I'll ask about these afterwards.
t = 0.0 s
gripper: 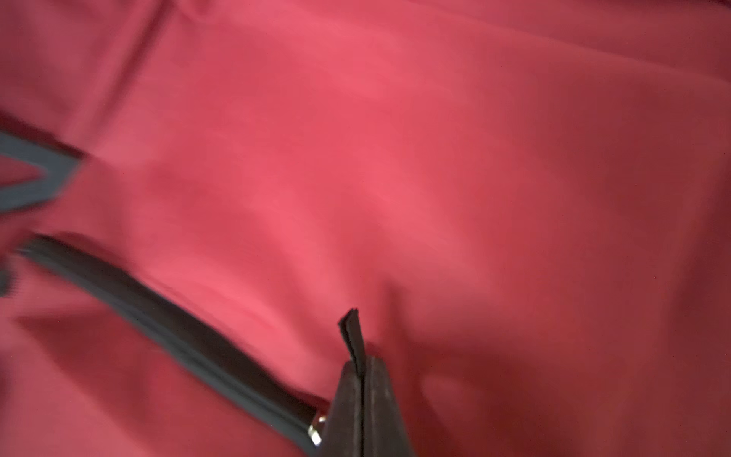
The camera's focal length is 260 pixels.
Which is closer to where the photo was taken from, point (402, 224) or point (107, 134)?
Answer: point (402, 224)
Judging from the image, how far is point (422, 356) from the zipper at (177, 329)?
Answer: 3.8 in
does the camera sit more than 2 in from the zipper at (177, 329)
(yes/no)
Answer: yes
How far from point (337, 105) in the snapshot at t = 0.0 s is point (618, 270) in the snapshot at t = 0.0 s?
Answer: 4.9 in
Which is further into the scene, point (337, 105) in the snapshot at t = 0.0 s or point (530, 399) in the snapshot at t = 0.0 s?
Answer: point (337, 105) in the snapshot at t = 0.0 s
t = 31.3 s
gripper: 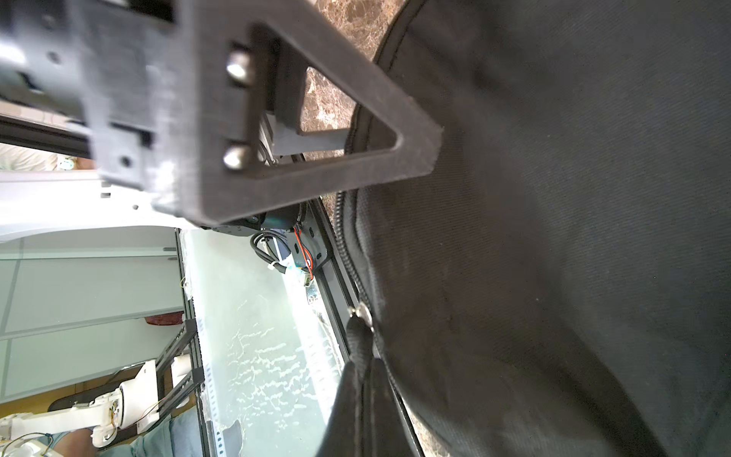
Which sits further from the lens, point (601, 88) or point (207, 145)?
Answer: point (601, 88)
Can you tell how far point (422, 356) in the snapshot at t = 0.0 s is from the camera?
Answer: 3.8 in
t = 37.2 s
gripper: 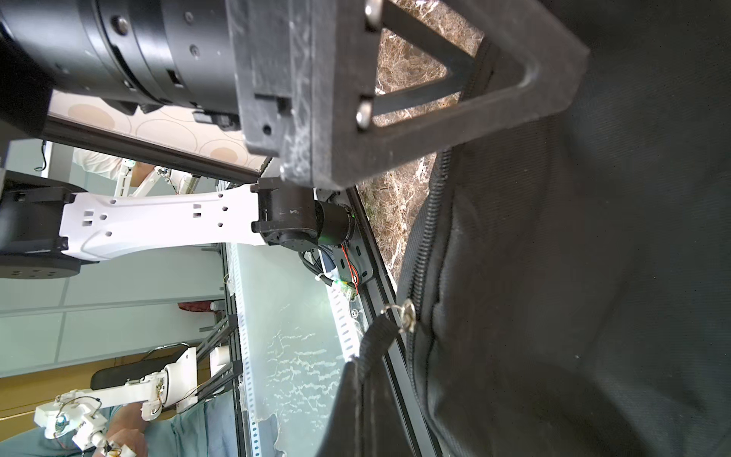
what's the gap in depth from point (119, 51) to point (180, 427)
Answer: 29.2 in
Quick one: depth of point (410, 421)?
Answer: 12.6 in
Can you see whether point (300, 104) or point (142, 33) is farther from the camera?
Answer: point (142, 33)
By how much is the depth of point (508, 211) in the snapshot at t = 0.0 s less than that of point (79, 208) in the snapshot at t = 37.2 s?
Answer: 6.7 in
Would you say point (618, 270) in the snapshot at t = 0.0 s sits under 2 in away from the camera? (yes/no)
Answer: no
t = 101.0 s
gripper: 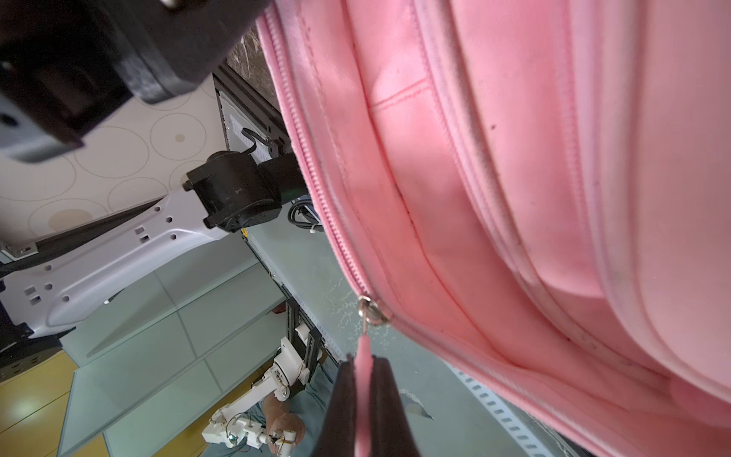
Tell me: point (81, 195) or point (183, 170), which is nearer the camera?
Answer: point (81, 195)
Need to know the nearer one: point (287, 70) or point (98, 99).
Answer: point (98, 99)
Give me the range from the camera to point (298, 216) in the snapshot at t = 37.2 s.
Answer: 12.6 in
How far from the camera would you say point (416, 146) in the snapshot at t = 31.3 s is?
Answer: 3.6 in
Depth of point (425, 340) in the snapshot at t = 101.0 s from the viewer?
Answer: 4.4 in
